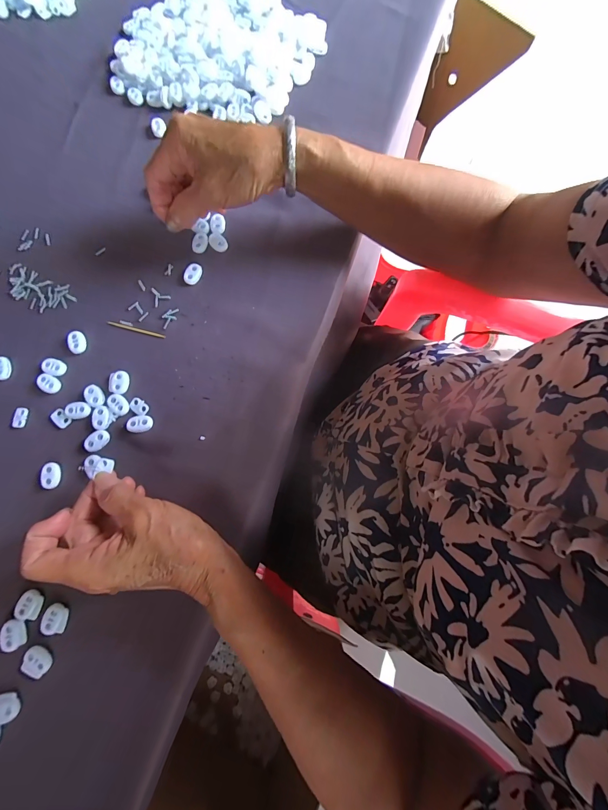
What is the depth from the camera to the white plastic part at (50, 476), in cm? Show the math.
Opposite edges: (50, 461), (50, 490)
True span across the view: about 2.5 cm
Apparent span = 490 - 461 = 29 px
Focal length: about 320 px
Depth = focal length * true span / apparent span = 320 * 2.5 / 29 = 27.6 cm
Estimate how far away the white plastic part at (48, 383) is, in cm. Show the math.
Opposite edges: (35, 384), (61, 384)
True span across the view: about 2.4 cm
Apparent span = 61 - 35 = 26 px
Depth = focal length * true span / apparent span = 320 * 2.4 / 26 = 29.5 cm
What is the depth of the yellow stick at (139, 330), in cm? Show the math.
Opposite edges: (107, 321), (164, 338)
True span across the view: about 5.9 cm
Apparent span = sqrt((164 - 107)^2 + (338 - 321)^2) = 59 px
Depth = focal length * true span / apparent span = 320 * 5.9 / 59 = 32.0 cm
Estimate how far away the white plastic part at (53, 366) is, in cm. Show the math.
Opposite edges: (40, 367), (67, 367)
True span across the view: about 2.6 cm
Apparent span = 67 - 40 = 27 px
Depth = focal length * true span / apparent span = 320 * 2.6 / 27 = 30.8 cm
